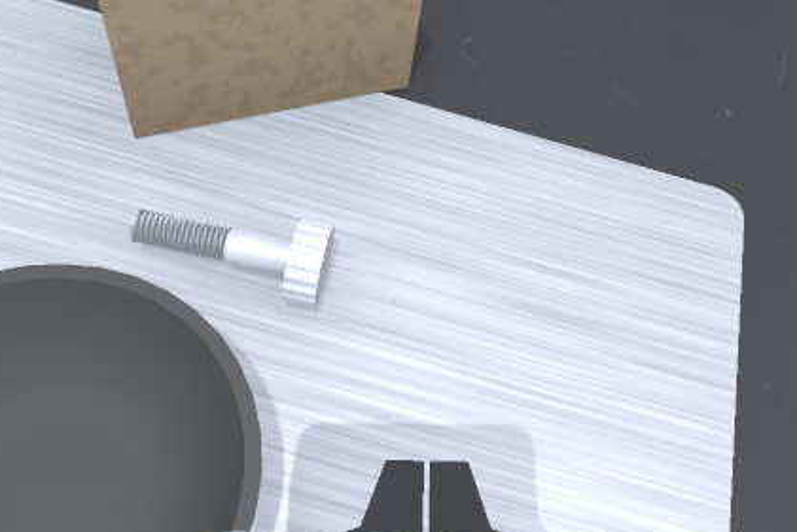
Compared with the jaws, the bowl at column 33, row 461 is off to the left.
Moving straight along its axis, the tool tip reaches the level of the bowl after 44 mm.
From the hand's current position, the bolt is to the left.
